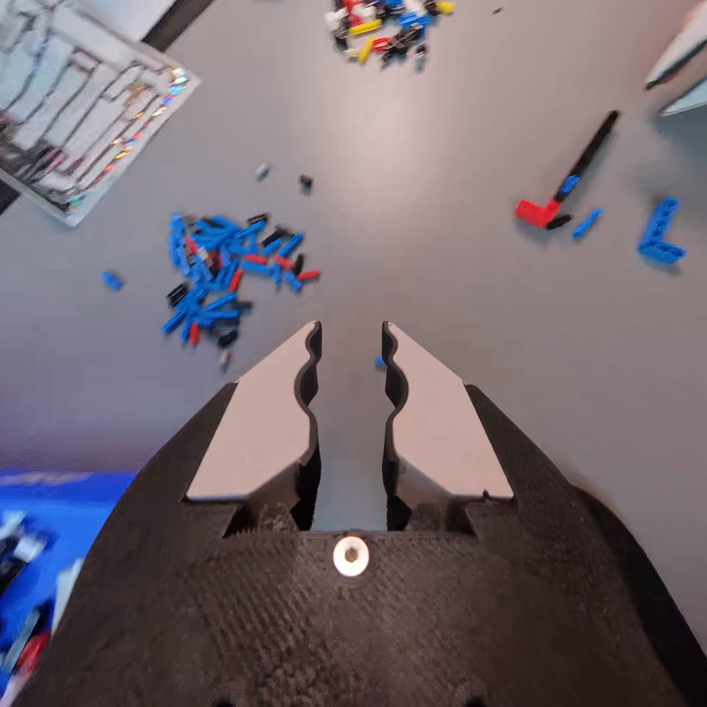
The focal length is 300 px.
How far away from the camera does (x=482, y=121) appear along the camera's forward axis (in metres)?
0.226

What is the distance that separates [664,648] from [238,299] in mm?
310

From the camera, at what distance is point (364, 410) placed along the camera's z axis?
0.650ft

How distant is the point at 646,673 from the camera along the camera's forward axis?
0.042 metres

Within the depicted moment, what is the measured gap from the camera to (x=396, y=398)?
10.8cm

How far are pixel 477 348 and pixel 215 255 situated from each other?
19.9 centimetres

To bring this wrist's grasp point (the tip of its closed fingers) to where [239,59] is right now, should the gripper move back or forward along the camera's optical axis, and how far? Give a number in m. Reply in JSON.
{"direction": "forward", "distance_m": 0.100}

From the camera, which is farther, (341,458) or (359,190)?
(359,190)

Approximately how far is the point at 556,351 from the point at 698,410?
87 millimetres

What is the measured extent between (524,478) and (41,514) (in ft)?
0.954

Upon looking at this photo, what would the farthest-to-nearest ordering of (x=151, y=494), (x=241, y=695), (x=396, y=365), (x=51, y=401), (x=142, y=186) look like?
(x=142, y=186) > (x=51, y=401) > (x=396, y=365) > (x=151, y=494) > (x=241, y=695)

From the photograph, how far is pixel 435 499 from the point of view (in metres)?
0.065

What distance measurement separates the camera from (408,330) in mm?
205

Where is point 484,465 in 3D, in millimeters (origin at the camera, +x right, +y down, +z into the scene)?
(31, 26, 70)

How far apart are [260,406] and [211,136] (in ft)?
0.865

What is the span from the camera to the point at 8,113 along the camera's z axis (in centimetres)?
25.8

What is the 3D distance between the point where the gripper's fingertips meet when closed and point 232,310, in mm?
106

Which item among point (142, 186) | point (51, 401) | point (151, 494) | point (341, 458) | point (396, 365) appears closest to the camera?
point (151, 494)

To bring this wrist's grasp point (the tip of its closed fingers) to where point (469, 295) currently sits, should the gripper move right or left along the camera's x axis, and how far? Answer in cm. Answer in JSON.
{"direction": "right", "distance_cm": 8.0}

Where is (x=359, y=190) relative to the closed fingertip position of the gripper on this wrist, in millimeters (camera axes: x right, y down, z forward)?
(4, -109, 72)

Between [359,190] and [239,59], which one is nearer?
[359,190]

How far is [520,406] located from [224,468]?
0.184m

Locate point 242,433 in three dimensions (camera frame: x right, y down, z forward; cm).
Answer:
(-2.9, 2.1, 7.7)

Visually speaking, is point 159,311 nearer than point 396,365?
No

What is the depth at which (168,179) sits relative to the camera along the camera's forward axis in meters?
0.238

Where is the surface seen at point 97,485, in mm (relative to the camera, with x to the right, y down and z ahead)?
(-137, 70, 158)

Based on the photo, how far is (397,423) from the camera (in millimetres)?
81
